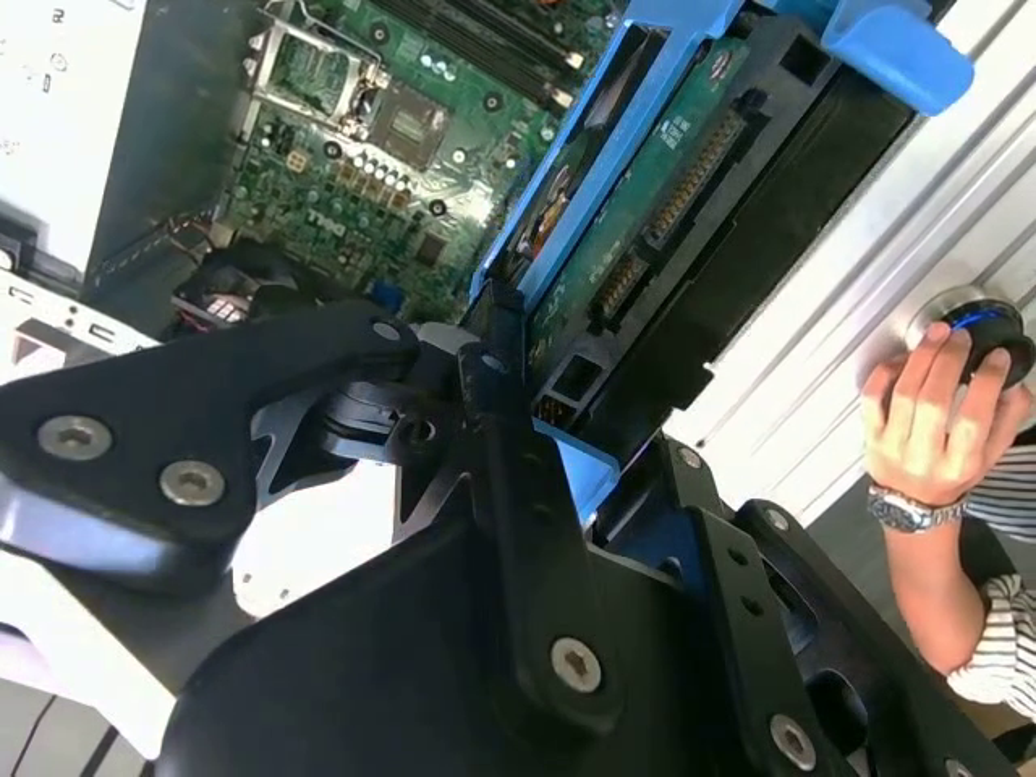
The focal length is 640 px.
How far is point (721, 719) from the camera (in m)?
0.073
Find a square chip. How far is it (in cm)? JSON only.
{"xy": [411, 122], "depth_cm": 39.5}
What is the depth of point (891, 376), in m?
0.467
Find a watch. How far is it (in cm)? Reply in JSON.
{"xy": [897, 510], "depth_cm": 52.1}
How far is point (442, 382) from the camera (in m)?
0.122
